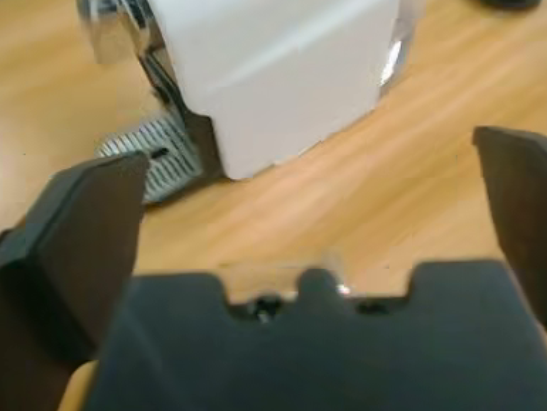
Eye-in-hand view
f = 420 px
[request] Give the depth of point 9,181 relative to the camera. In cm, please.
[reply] approximately 40.4 cm
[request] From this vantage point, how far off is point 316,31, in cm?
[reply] approximately 29.6 cm
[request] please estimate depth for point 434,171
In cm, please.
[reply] approximately 39.6 cm
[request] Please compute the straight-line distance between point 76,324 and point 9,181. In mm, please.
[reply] approximately 381 mm
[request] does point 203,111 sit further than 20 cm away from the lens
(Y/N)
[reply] Y
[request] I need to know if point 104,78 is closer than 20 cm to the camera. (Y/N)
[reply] N
